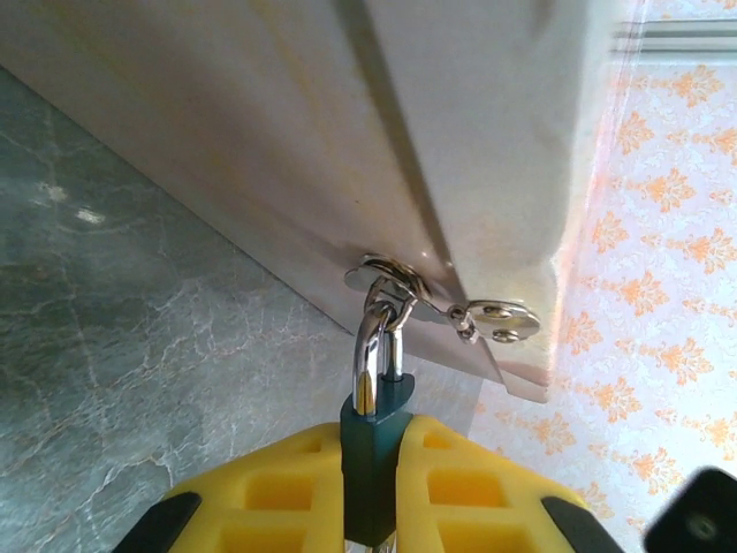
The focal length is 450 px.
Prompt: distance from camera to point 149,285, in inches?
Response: 4.1 inches.

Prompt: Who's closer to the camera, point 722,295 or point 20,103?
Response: Point 20,103.

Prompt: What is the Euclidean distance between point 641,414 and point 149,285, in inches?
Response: 25.3 inches.

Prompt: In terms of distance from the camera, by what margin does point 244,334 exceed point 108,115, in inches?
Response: 2.6 inches.

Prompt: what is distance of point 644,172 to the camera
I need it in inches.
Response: 24.0 inches.

